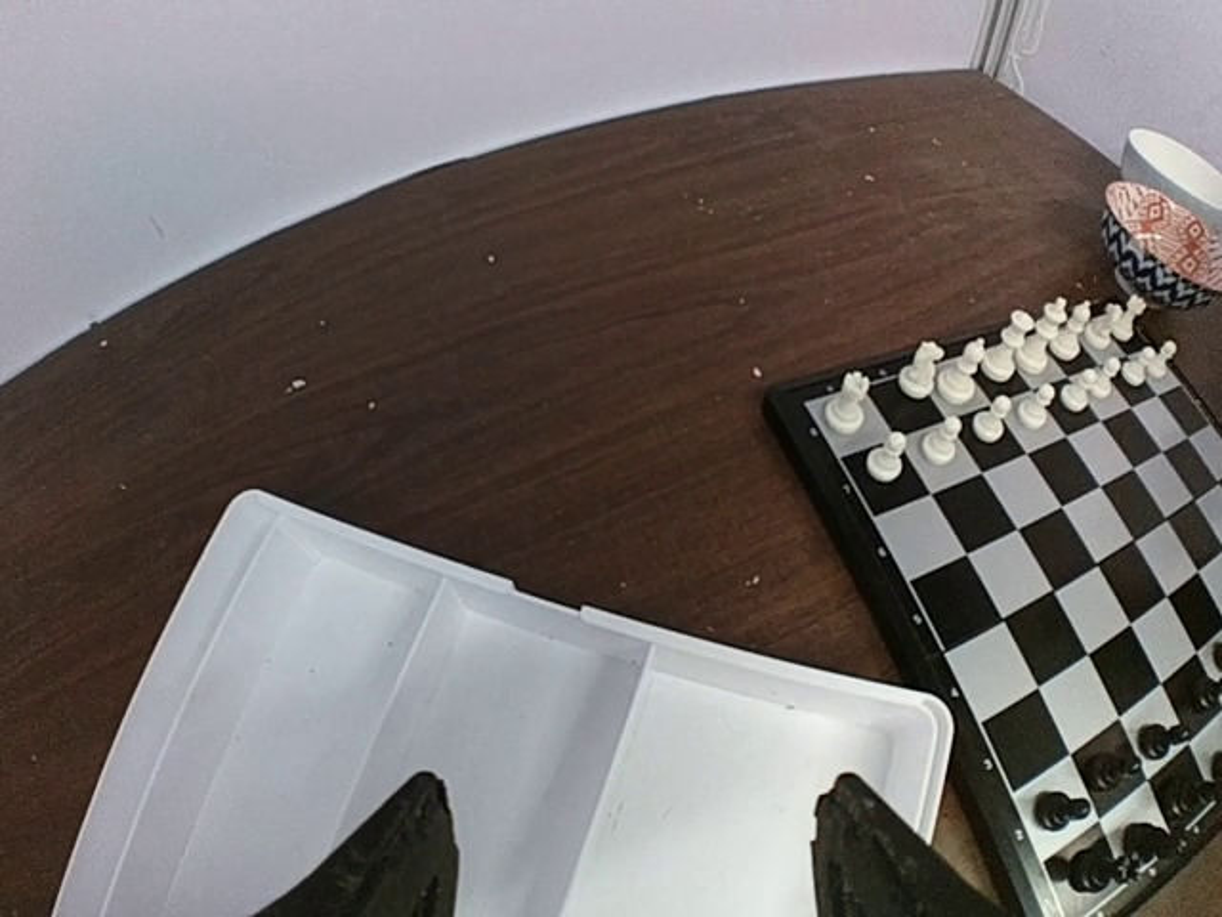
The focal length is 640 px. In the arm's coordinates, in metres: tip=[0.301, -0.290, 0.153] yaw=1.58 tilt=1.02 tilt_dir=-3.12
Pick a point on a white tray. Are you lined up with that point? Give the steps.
White tray: pixel (634, 768)
Spot straight below the gripper: (638, 838)
Gap right in the image ≈ -0.001 m
Gap up in the image ≈ 0.027 m
Image right, in the arm's axes = (cos(yaw), sin(yaw)) = (cos(1.58), sin(1.58)) = (-0.009, 1.000)
Image up, in the arm's axes = (-sin(yaw), cos(yaw)) = (-1.000, -0.009)
Move = gap right × image right + gap up × image up = -0.001 × (-0.009, 1.000) + 0.027 × (-1.000, -0.009) = (-0.027, -0.001) m
New position = tip + move = (0.301, -0.290) + (-0.027, -0.001) = (0.274, -0.291) m
Distance to move = √((-0.027)² + (-0.001)²) = 0.027 m
Lined up (within 0.02 m)? 0.027 ≥ 0.02, so no
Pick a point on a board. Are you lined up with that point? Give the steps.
Board: pixel (1037, 574)
Spot straight below the gripper: (638, 838)
Gap right in the image ≈ 0.174 m
Gap up in the image ≈ 0.091 m
Image right, in the arm's axes = (cos(yaw), sin(yaw)) = (cos(1.58), sin(1.58)) = (-0.009, 1.000)
Image up, in the arm's axes = (-sin(yaw), cos(yaw)) = (-1.000, -0.009)
Move = gap right × image right + gap up × image up = 0.174 × (-0.009, 1.000) + 0.091 × (-1.000, -0.009) = (-0.093, 0.173) m
New position = tip + move = (0.301, -0.290) + (-0.093, 0.173) = (0.208, -0.117) m
Distance to move = √((-0.093)² + 0.173²) = 0.196 m
Lined up (within 0.02 m)? 0.196 ≥ 0.02, so no
